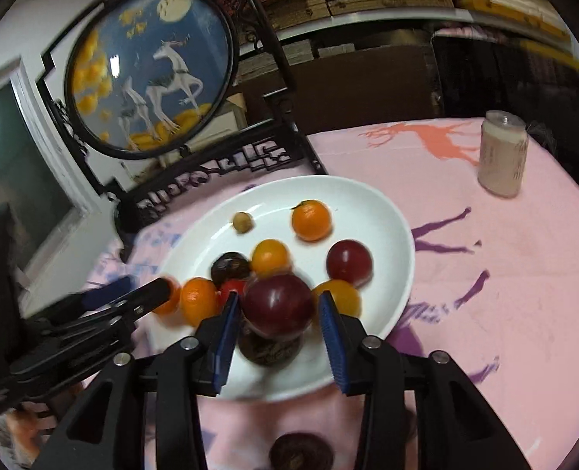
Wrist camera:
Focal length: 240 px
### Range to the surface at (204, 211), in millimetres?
377

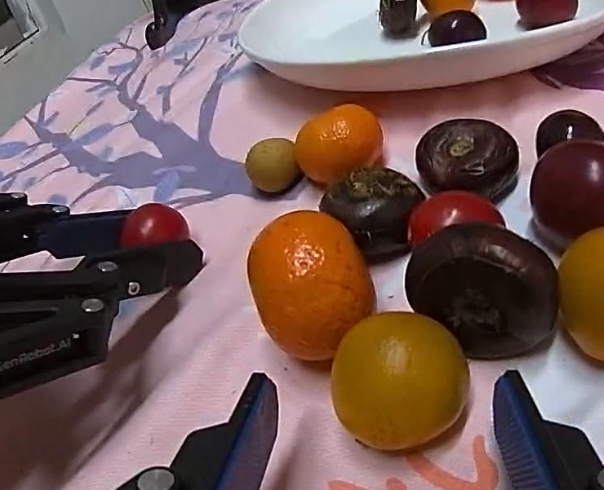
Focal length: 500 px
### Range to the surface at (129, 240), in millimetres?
205

